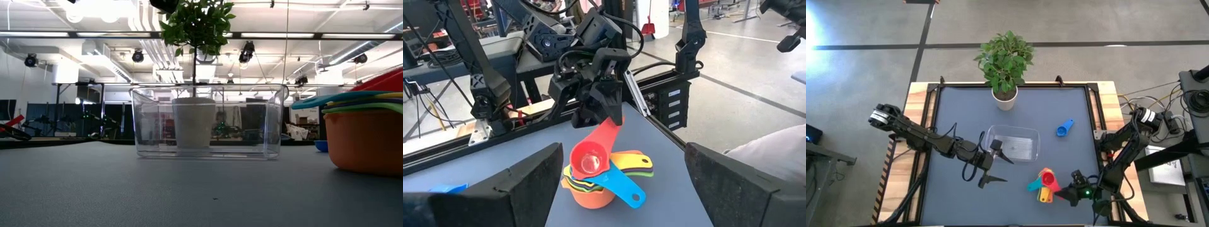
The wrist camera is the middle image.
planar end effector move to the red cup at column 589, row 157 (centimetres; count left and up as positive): 3.8, -11.4
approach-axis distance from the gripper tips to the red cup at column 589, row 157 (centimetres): 18.0
